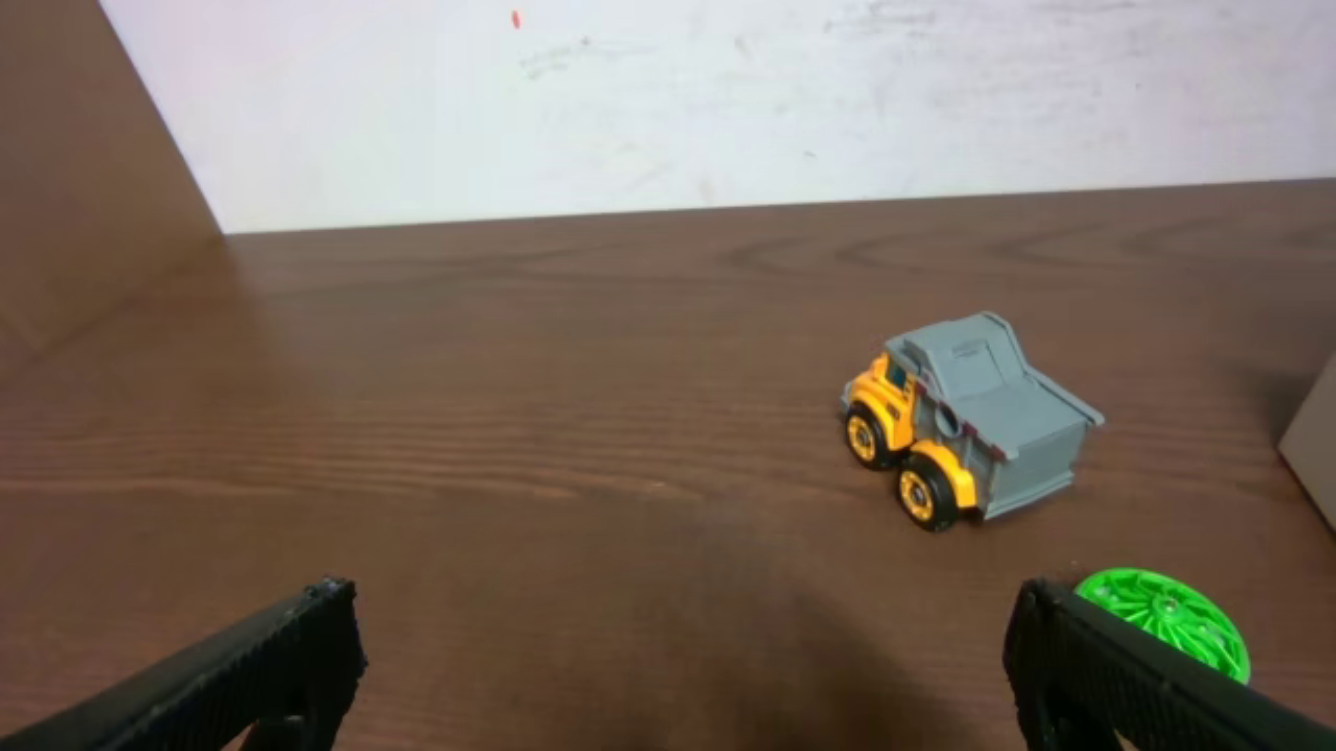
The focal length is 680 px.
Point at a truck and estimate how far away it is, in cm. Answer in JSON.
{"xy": [963, 418], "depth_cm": 26.5}
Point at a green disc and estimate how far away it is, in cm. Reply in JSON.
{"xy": [1153, 601], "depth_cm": 23.3}
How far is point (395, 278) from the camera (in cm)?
55.9
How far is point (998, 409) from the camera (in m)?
0.268
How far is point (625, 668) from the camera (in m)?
0.260
